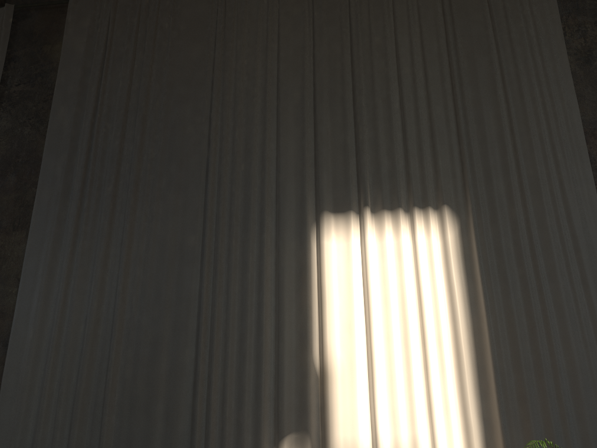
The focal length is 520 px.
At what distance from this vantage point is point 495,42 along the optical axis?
7981mm

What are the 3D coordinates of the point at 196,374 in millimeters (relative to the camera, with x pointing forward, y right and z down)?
(6282, -1271, 1869)

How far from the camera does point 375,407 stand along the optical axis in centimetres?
582

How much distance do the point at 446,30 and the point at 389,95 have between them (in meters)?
1.44

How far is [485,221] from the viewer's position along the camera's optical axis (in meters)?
6.78

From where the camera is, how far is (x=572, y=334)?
5994 mm

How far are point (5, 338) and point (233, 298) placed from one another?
3225 mm

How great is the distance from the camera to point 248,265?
268 inches

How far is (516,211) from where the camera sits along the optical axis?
22.2ft

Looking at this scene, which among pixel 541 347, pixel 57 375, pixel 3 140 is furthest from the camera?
pixel 3 140

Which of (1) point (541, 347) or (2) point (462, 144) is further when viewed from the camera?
(2) point (462, 144)

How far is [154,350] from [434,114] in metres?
4.97

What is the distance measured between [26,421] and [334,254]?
445cm

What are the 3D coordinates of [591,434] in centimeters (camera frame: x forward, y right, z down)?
(552, 326, 232)

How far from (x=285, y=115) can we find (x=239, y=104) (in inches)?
28.5

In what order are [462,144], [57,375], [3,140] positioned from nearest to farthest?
[57,375] < [462,144] < [3,140]

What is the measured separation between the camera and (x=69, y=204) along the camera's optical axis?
762 centimetres

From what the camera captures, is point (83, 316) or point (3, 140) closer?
point (83, 316)

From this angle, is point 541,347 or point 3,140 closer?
point 541,347

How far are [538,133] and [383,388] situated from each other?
406 cm

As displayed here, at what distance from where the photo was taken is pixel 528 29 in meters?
7.99

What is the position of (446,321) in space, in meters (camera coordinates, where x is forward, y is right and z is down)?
(6.27, 1.82, 1.19)

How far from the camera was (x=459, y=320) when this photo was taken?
618 centimetres
